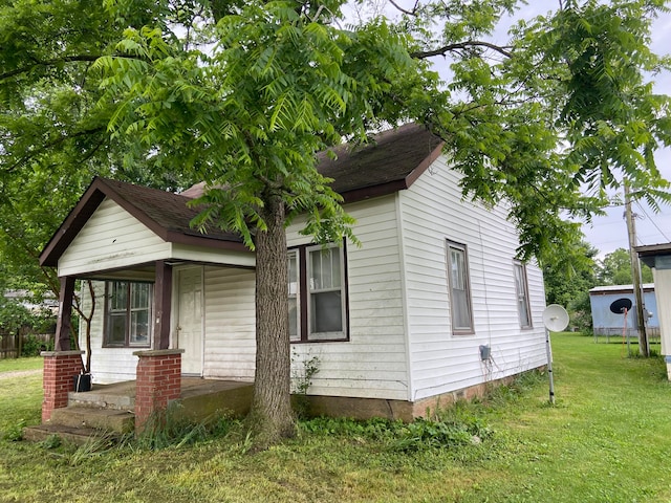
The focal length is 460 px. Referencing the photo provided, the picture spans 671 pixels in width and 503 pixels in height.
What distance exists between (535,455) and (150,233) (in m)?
6.07

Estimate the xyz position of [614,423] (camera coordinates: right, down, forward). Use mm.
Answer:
(4091, 2525, 6797)

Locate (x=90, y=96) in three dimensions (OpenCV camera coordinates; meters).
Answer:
(-4.40, -2.78, 8.34)

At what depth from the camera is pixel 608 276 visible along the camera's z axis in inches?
2162

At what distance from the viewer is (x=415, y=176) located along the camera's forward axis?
741 centimetres

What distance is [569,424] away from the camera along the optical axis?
6785 millimetres

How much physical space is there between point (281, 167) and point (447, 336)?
5.01 metres

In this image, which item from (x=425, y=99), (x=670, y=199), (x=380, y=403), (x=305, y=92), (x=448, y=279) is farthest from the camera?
(x=448, y=279)

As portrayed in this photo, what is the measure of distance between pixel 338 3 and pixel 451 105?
196cm

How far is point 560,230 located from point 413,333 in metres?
2.85

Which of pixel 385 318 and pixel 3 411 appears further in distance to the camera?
pixel 3 411

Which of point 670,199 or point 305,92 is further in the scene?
point 670,199

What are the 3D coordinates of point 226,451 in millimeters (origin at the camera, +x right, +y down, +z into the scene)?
(-1311, 2413, 5609)

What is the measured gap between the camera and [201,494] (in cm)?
442

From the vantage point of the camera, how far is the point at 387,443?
19.2 ft

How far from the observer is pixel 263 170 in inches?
177

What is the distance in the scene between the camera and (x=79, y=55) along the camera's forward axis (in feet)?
23.6

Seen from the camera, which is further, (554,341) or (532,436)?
(554,341)

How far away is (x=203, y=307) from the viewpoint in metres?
9.49

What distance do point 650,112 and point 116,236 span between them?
7406mm

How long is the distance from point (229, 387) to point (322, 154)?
20.8 feet

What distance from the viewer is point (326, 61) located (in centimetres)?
345

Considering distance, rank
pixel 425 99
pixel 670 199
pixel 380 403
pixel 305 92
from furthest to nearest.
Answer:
pixel 380 403
pixel 425 99
pixel 670 199
pixel 305 92
